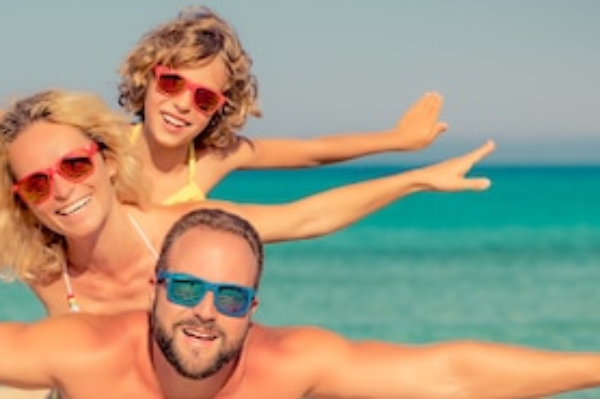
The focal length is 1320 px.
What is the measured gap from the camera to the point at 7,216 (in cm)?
527

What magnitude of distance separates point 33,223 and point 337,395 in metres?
1.52

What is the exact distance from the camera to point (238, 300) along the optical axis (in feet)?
14.1

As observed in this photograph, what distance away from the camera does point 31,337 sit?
171 inches

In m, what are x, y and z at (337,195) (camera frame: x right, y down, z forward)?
(0.16, -0.02, 5.90)

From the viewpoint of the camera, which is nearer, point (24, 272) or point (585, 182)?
point (24, 272)

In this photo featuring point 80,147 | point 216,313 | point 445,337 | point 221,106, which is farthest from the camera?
point 445,337

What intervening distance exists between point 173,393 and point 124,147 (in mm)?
1302

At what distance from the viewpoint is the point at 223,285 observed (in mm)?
4283

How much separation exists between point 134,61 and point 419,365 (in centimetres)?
233

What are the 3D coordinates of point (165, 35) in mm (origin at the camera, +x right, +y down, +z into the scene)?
(-622, -755, 6115)

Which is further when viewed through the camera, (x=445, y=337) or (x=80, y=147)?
(x=445, y=337)

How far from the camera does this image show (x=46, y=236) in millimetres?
5371

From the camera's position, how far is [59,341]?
4.38 metres

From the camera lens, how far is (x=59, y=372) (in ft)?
14.4

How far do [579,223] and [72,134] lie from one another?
105ft

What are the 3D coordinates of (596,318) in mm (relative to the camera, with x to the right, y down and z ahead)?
(3560, 1438, 16247)

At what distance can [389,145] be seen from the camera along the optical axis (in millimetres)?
6865

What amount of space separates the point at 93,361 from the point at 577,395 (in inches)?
266

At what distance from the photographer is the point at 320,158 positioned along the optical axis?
6806 millimetres

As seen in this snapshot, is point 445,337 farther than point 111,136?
Yes

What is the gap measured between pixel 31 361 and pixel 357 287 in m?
16.2

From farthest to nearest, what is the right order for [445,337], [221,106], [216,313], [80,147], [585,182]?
[585,182]
[445,337]
[221,106]
[80,147]
[216,313]
